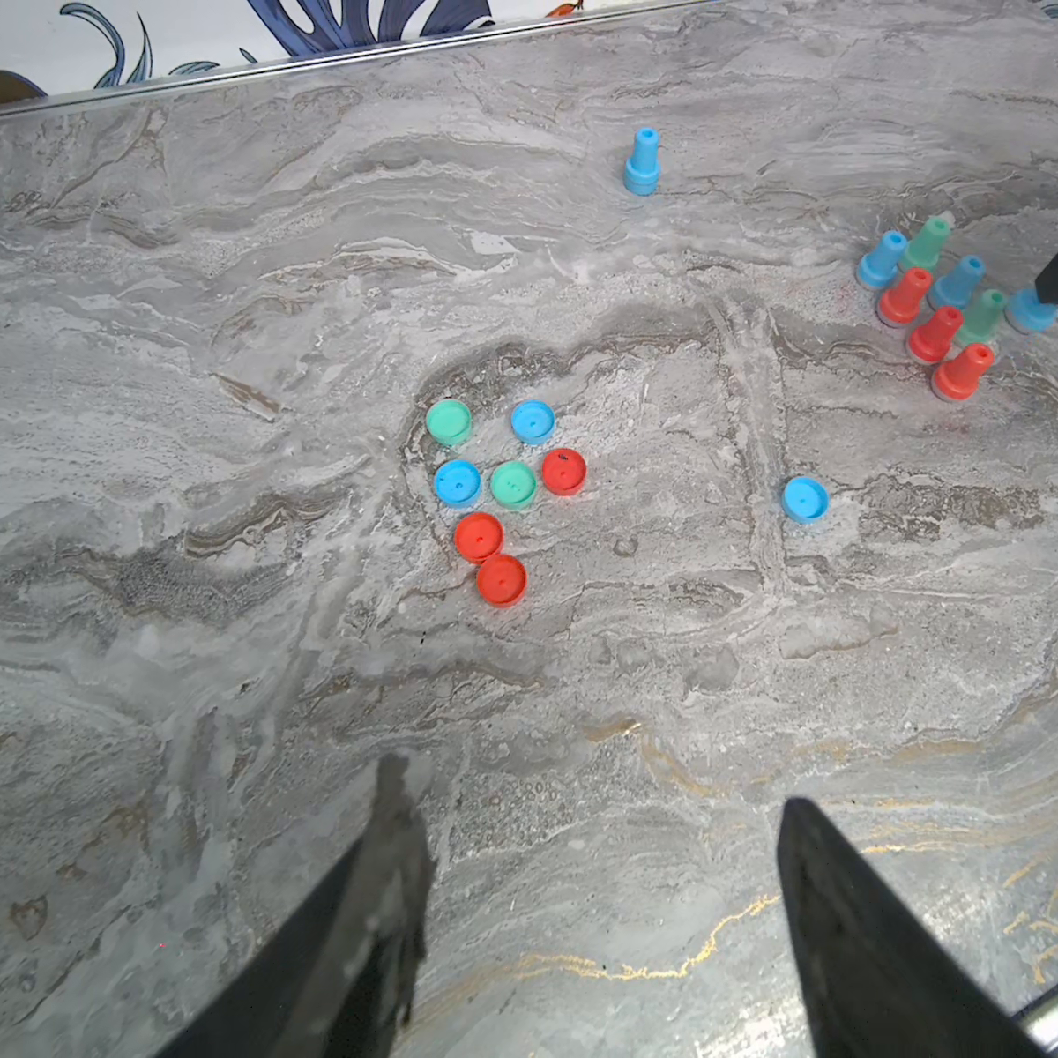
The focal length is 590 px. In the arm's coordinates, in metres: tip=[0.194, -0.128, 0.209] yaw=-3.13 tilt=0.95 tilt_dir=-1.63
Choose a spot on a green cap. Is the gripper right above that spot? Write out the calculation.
Green cap: at (448, 416)
Where the gripper would land: (564, 830)
Gap right in the image ≈ -0.076 m
Gap up in the image ≈ 0.207 m
Image right, in the arm's axes = (cos(yaw), sin(yaw)) = (cos(-3.13), sin(-3.13)) = (-1.000, -0.012)
Image up, in the arm's axes = (-sin(yaw), cos(yaw)) = (0.012, -1.000)
Move = gap right × image right + gap up × image up = -0.076 × (-1.000, -0.012) + 0.207 × (0.012, -1.000) = (0.078, -0.206) m
Target = tip + move = (0.194, -0.128) + (0.078, -0.206) = (0.272, -0.334) m
Length of the move = √(0.078² + (-0.206)²) = 0.220 m
Lined up (within 0.02 m)? 0.220 ≥ 0.02, so no
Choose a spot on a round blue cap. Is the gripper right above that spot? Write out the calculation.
Round blue cap: at (806, 494)
Where the gripper would land: (564, 830)
Gap right in the image ≈ 0.139 m
Gap up in the image ≈ 0.166 m
Image right, in the arm's axes = (cos(yaw), sin(yaw)) = (cos(-3.13), sin(-3.13)) = (-1.000, -0.012)
Image up, in the arm's axes = (-sin(yaw), cos(yaw)) = (0.012, -1.000)
Move = gap right × image right + gap up × image up = 0.139 × (-1.000, -0.012) + 0.166 × (0.012, -1.000) = (-0.137, -0.168) m
Target = tip + move = (0.194, -0.128) + (-0.137, -0.168) = (0.057, -0.296) m
Length of the move = √((-0.137)² + (-0.168)²) = 0.217 m
Lined up (within 0.02 m)? 0.217 ≥ 0.02, so no
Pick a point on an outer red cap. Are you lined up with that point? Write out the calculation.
Outer red cap: at (501, 582)
Where the gripper would land: (564, 830)
Gap right in the image ≈ -0.037 m
Gap up in the image ≈ 0.111 m
Image right, in the arm's axes = (cos(yaw), sin(yaw)) = (cos(-3.13), sin(-3.13)) = (-1.000, -0.012)
Image up, in the arm's axes = (-sin(yaw), cos(yaw)) = (0.012, -1.000)
Move = gap right × image right + gap up × image up = -0.037 × (-1.000, -0.012) + 0.111 × (0.012, -1.000) = (0.038, -0.111) m
Target = tip + move = (0.194, -0.128) + (0.038, -0.111) = (0.232, -0.239) m
Length of the move = √(0.038² + (-0.111)²) = 0.117 m
Lined up (within 0.02 m)? 0.117 ≥ 0.02, so no
